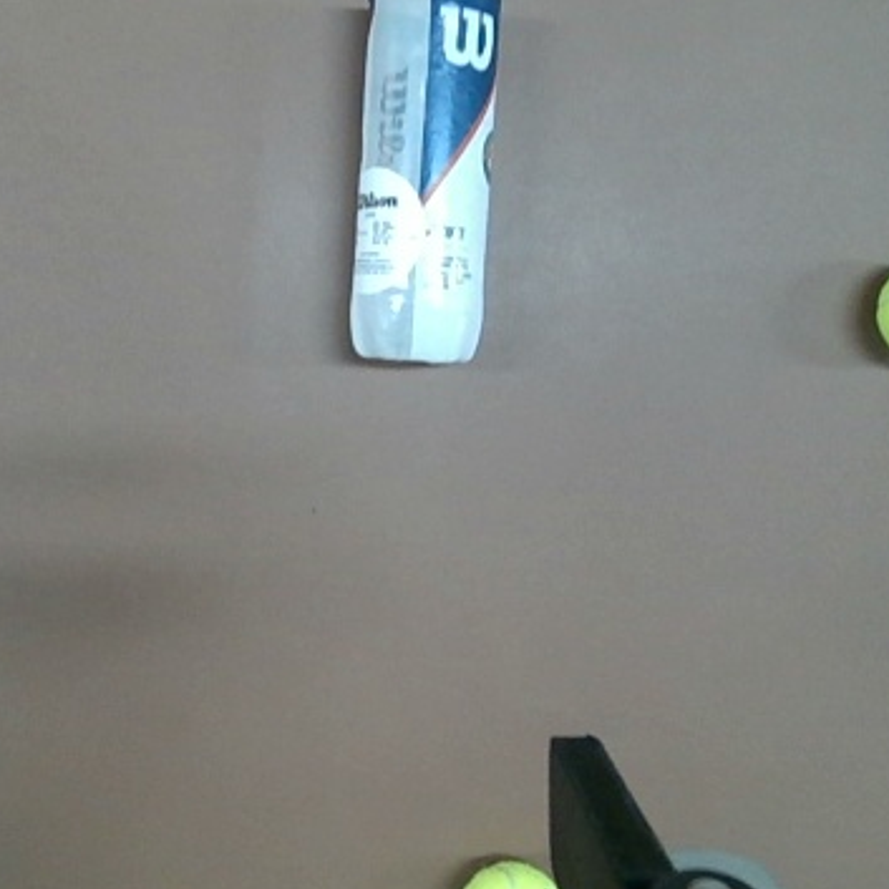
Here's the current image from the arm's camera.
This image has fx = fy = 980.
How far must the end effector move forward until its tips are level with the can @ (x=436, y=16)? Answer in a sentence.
The forward offset of the can @ (x=436, y=16) from the gripper's fingertips along the gripper's axis is 38.2 cm.
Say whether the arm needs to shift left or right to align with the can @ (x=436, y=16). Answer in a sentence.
To center on the can @ (x=436, y=16), the arm must translate right.
